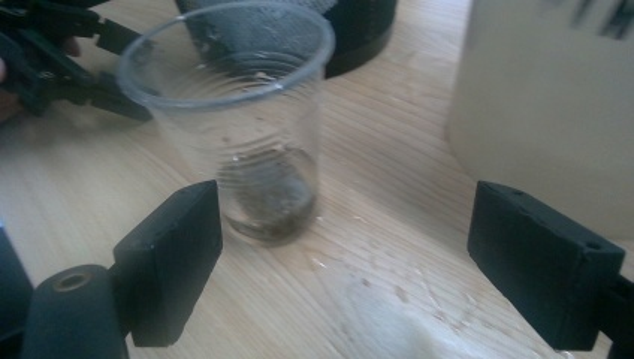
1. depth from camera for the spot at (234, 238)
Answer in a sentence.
The distance from the camera to the spot at (234, 238) comes out to 170 millimeters.
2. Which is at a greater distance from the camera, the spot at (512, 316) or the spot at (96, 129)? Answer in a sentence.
Comparing how far the spot at (512, 316) and the spot at (96, 129) are from the camera, the farther is the spot at (96, 129).
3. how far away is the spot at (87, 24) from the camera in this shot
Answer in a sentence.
Seen from the camera, the spot at (87, 24) lies at a depth of 252 millimeters.
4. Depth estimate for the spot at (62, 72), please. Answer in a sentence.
The camera sees the spot at (62, 72) at a depth of 194 millimeters.
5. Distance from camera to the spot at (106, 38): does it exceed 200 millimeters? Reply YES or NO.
YES
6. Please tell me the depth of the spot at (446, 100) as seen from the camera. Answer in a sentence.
The z-distance from the camera to the spot at (446, 100) is 229 millimeters.
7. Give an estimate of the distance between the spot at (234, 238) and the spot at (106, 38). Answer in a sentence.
In the real scene, the spot at (234, 238) and the spot at (106, 38) are separated by 218 millimeters, point to point.
